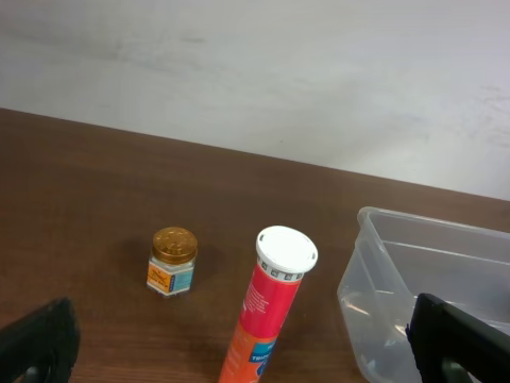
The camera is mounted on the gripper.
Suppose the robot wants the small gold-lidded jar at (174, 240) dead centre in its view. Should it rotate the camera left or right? Left
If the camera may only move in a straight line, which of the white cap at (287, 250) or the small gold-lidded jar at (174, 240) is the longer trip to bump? The small gold-lidded jar
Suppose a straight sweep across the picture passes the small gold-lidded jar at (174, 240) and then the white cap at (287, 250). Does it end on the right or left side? Right
